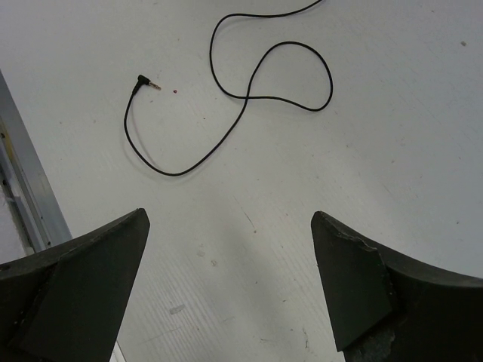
**Question:** Looking from the bottom of the picture upward, is the metal rail at (23, 181) seen earlier than the plug at (143, 83)?
**Answer:** Yes.

**Question:** Would the right arm have the shorter reach to the metal rail at (23, 181), if arms stood at the photo's left and right edges?
**Answer:** No.

**Question:** When passing the plug at (143, 83) over to the metal rail at (23, 181), does the object travel rightward in the photo?
**Answer:** No.

**Question:** Reading the picture as a north-up map, is the plug at (143, 83) further south than the metal rail at (23, 181)?
**Answer:** No.

